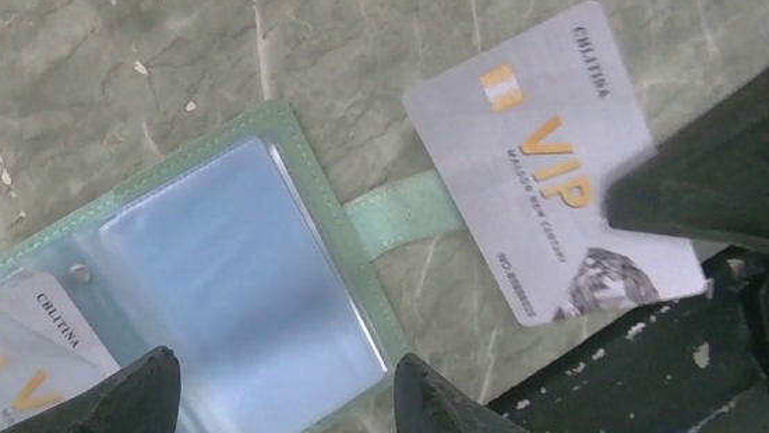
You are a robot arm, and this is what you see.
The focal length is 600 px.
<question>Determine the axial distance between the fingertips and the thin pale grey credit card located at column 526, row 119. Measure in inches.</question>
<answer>2.1 inches</answer>
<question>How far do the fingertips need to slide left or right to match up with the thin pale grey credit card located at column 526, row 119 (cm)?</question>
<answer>Right by 6.2 centimetres</answer>
